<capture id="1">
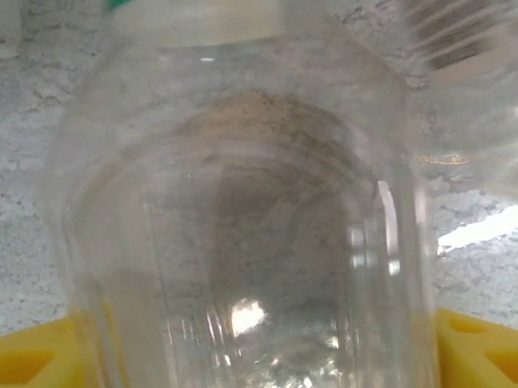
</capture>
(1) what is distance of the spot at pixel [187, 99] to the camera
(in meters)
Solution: The depth is 0.105 metres.
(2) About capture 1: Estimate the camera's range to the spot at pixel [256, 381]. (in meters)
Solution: Maybe 0.118 metres.
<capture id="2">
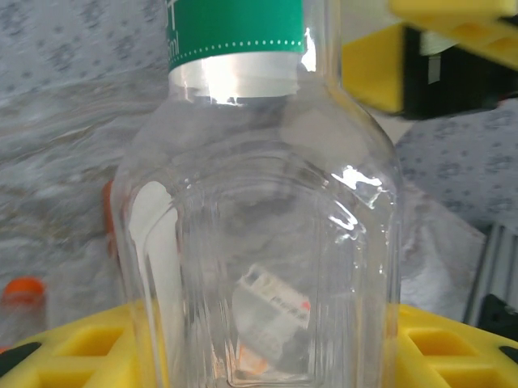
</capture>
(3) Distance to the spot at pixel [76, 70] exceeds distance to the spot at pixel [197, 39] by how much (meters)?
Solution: My estimate is 0.474 metres.
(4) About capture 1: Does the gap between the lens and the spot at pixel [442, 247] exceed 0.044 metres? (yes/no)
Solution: Yes.
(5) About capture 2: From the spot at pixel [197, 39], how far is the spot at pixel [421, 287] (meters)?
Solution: Best guess: 0.495 metres.
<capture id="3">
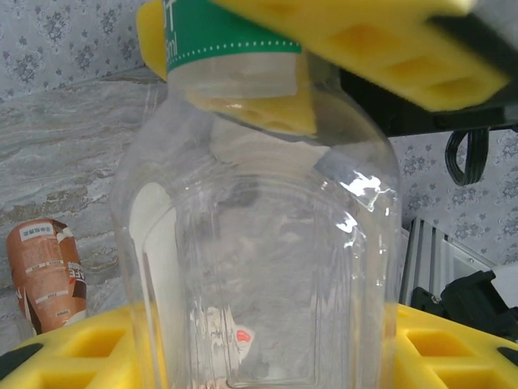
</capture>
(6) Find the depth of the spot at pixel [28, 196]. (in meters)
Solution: Looks like 0.407 metres.
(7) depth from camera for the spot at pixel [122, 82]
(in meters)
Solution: Roughly 0.673 metres from the viewpoint.
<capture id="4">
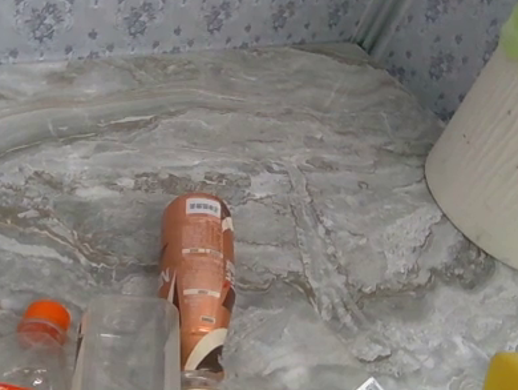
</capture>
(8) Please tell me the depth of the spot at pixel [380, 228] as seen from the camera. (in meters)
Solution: About 0.552 metres from the camera.
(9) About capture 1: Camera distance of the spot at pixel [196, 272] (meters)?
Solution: That's 0.113 metres.
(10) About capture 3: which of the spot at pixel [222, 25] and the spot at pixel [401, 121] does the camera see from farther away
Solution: The spot at pixel [401, 121] lies farther out.
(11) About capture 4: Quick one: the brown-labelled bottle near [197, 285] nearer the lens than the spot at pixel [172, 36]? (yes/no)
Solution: Yes.
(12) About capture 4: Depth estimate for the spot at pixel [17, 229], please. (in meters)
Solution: That's 0.399 metres.
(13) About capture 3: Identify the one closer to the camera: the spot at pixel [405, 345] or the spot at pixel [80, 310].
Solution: It looks like the spot at pixel [405, 345] is nearer.
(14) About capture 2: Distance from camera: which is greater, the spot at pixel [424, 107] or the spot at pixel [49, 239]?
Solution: I'd go with the spot at pixel [49, 239].
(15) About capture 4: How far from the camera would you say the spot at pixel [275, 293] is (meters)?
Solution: I'd estimate 0.447 metres.
